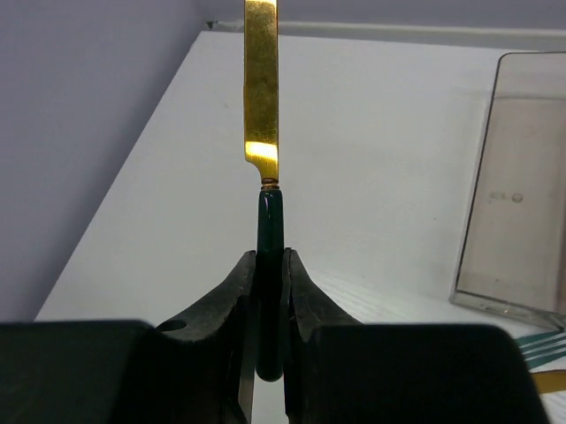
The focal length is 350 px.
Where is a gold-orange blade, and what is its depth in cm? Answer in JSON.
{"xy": [260, 19], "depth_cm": 13.9}
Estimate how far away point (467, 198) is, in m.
0.332
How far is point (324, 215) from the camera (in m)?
0.377
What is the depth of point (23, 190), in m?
0.441
